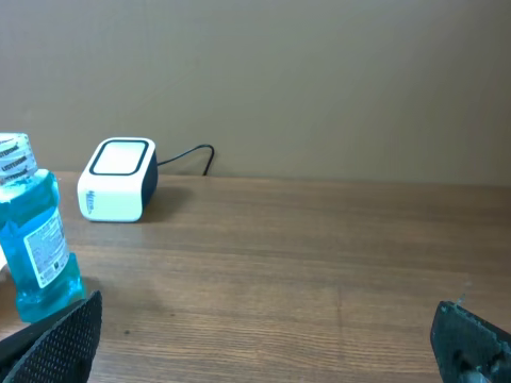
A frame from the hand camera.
What's the forward offset of the white barcode scanner from the fingertips along the tool axis?
A. 71.7 centimetres
B. 277.6 centimetres
C. 141.1 centimetres
D. 36.4 centimetres
D

How far ahead of your fingertips is the bottle, counting only the way the gripper faces?
A. 16.9 centimetres
B. 12.0 centimetres
A

Tell me the sideways distance I'd have to cover to line up with the bottle.
A. 19.8 centimetres to the left
B. 19.8 centimetres to the right
A

How far do the fingertips need to slide left or right to match up with the white barcode scanner?
A. 20.5 centimetres to the left
B. 20.5 centimetres to the right
A

